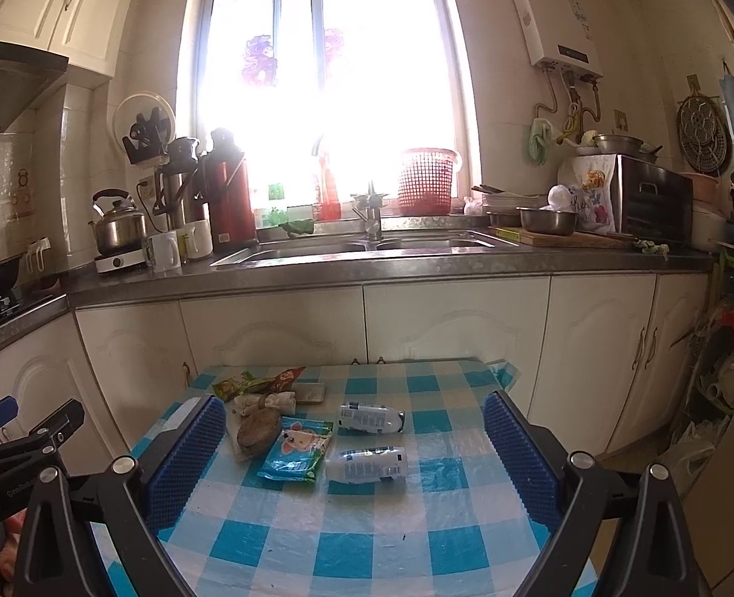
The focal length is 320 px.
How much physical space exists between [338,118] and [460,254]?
2.817 ft

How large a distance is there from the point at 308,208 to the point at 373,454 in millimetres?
964

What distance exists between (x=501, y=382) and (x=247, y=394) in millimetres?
500

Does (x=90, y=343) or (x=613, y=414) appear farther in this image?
(x=613, y=414)

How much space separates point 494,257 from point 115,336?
0.911m

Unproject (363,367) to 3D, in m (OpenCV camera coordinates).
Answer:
(-0.007, 0.137, 0.624)

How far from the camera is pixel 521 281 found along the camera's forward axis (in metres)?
0.600

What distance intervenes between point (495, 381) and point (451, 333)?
5.45 inches

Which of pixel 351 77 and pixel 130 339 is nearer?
pixel 130 339

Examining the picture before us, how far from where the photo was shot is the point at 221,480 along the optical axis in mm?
327

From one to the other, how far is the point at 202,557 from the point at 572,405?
0.880 metres

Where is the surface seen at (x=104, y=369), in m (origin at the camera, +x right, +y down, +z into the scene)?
(-0.749, 0.197, 0.660)

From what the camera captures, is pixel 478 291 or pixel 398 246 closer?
pixel 478 291

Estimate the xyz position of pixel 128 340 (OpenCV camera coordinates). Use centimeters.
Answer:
(-60.4, 10.3, 63.3)

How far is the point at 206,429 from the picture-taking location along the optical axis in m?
0.090

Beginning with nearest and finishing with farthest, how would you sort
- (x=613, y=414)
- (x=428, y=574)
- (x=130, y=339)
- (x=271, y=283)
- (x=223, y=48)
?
(x=428, y=574), (x=271, y=283), (x=130, y=339), (x=613, y=414), (x=223, y=48)

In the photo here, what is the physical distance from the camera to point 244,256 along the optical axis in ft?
2.763

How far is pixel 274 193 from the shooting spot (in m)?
1.069

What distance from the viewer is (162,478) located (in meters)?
0.062

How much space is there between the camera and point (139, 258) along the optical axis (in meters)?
0.810

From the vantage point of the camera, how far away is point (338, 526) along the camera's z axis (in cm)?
27.0

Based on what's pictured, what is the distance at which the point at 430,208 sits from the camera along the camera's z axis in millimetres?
1033

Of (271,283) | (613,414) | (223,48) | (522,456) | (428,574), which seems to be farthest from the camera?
(223,48)
